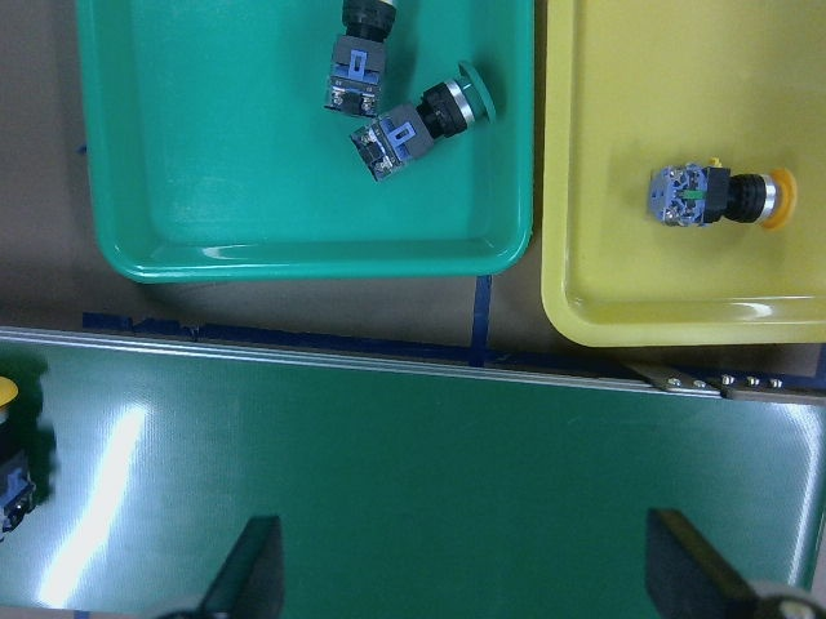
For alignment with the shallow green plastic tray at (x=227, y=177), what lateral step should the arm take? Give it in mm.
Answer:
125 mm to the left
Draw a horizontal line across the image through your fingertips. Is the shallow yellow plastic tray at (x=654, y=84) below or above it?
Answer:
Above
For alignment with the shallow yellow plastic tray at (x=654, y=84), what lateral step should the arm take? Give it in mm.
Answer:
134 mm to the right
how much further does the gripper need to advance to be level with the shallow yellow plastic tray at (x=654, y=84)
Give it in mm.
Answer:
About 227 mm
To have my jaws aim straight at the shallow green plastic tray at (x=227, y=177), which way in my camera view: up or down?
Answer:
Up
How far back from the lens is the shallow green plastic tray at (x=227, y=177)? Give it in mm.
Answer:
About 361 mm
